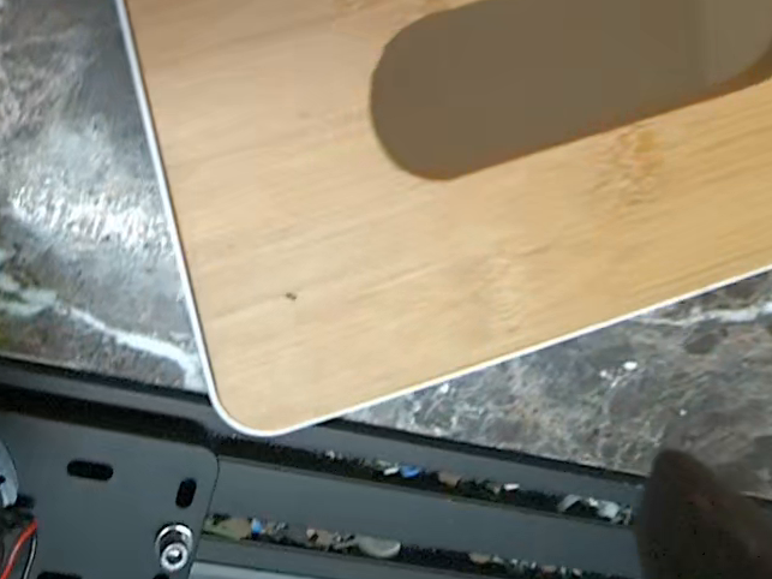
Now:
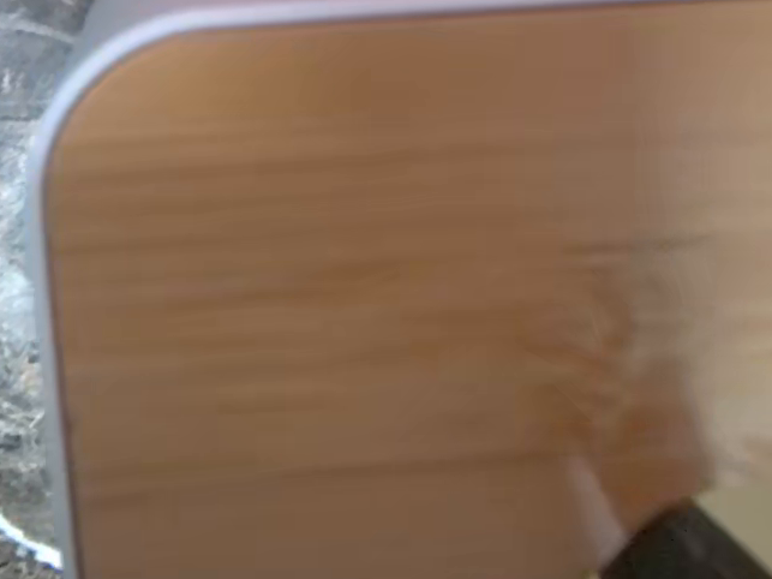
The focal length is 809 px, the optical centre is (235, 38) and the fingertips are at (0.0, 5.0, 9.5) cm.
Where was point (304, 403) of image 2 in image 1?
[220, 5]
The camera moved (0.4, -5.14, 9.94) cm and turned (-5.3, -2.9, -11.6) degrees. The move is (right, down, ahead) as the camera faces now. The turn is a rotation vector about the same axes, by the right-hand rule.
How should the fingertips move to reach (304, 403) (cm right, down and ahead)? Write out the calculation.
Same point in image 1: (220, 5)
Lens distortion: small
With the camera's turn undone = (220, 5) rotated by (5.3, 2.9, 11.6) degrees = (275, -68)
Shift in y = -68 − 403 = -471 px
Pixels from centre = -68 − 38 = -106 px
Depth = (focal length × move down − pixels from centre × move ahead) ÷ shift = (809 × (-5.14) − (-106) × 9.94) ÷ (-471) = (-4158.26 − (-1053.64)) ÷ (-471) = -3104.62 ÷ (-471) = 6.6 cm
Right of the camera ≈ 0.6 cm
Down from the camera ≈ 2.8 cm
Offset = (right, down, depth) − fingertips = (0.6, 2.8, 6.6) − (0.0, 5.0, 9.5) = (0.6, -2.2, -2.9) cm
Would the fingertips close on that exact spot? no
